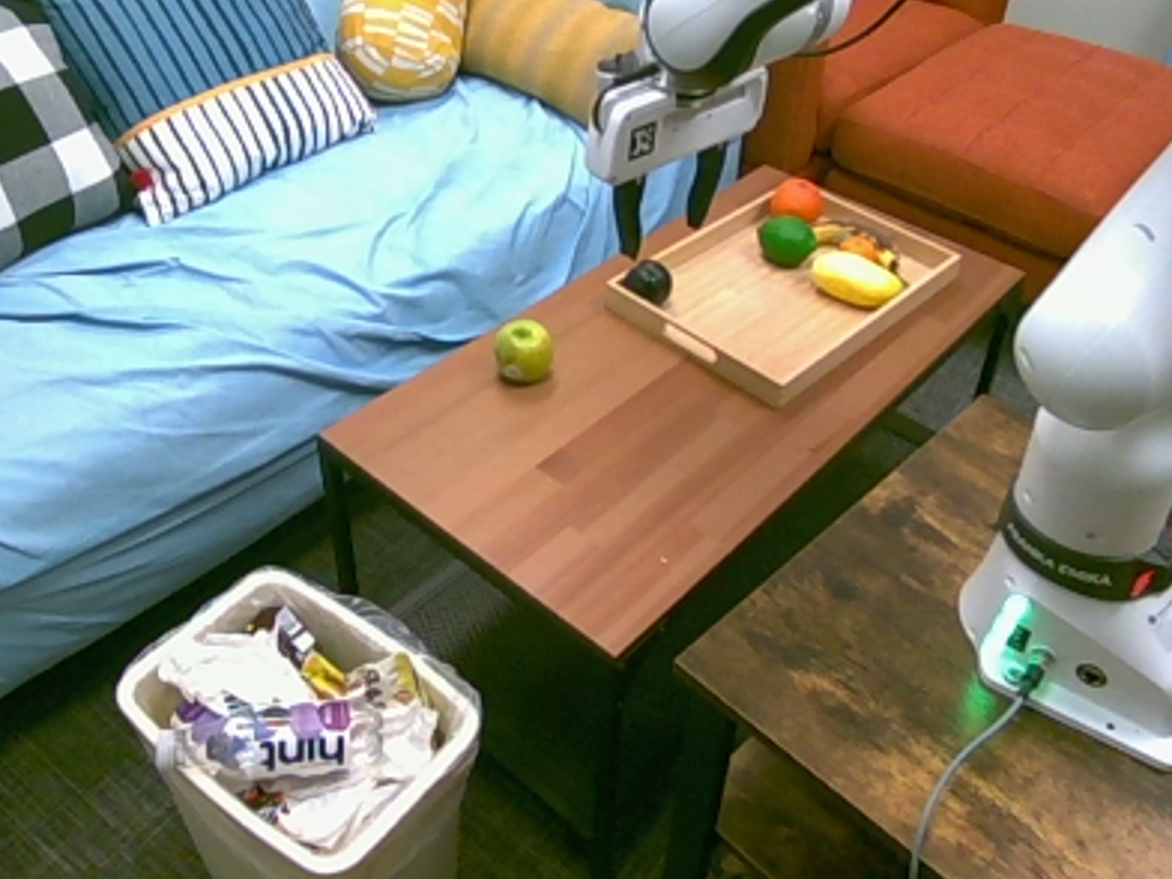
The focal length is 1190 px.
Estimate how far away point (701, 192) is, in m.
1.150
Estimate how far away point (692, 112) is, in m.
1.066
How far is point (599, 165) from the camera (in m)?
1.029
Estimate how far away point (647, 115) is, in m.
1.022
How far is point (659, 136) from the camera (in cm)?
104.6
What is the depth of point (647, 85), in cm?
102.5
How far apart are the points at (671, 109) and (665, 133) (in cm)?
2.1
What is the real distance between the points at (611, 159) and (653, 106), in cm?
5.9
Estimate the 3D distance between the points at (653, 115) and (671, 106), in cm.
2.0
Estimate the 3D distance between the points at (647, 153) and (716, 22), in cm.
21.0
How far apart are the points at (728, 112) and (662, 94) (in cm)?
10.0
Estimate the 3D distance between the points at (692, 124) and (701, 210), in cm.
11.6
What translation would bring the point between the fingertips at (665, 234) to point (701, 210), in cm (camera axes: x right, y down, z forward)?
3.5, -2.4, 0.7
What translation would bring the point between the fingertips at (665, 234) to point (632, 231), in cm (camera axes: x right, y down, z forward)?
-3.5, 0.0, -4.8
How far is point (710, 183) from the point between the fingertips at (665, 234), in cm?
6.5
